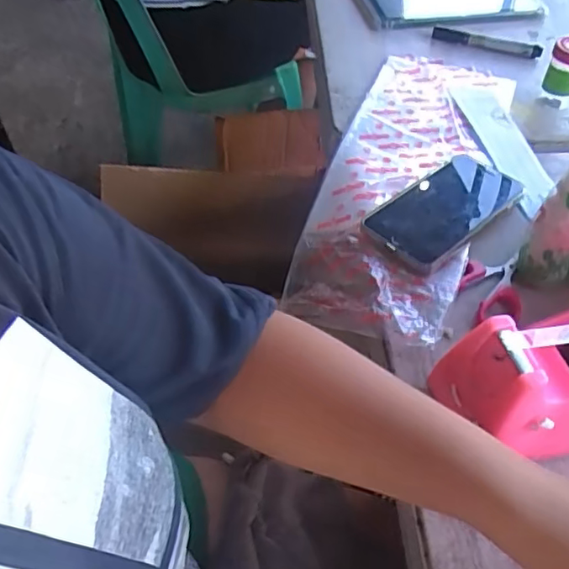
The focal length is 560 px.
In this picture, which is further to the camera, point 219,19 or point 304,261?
point 219,19

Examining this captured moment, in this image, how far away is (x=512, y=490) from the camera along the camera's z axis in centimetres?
23.8

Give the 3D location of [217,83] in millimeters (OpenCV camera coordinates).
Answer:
(-151, -451, 1252)

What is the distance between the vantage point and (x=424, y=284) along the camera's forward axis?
0.46 m

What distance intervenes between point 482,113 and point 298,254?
28.1cm

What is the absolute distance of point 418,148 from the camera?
1.933ft

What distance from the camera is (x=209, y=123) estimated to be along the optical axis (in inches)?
57.08

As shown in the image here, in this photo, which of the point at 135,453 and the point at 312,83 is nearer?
the point at 135,453

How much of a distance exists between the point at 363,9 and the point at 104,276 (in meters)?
0.64

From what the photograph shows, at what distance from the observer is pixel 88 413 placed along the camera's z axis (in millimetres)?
233

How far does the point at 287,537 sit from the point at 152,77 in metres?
0.93

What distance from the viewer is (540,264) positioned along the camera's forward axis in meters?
0.46

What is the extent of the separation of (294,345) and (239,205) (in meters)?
0.56

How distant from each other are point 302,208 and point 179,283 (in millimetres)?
565

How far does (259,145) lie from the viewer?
4.072 ft

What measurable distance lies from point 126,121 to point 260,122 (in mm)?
410

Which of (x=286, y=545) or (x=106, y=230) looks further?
(x=286, y=545)

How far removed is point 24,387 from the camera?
20.5 cm

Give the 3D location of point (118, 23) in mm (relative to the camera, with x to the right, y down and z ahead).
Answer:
(-315, -493, 1052)

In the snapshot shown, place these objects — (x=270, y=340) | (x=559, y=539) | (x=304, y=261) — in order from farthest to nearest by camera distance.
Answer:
(x=304, y=261)
(x=270, y=340)
(x=559, y=539)

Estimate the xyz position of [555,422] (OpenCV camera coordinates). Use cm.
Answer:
(16.4, 8.4, 34.5)

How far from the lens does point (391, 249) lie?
479 millimetres

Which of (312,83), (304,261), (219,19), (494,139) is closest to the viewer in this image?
(304,261)
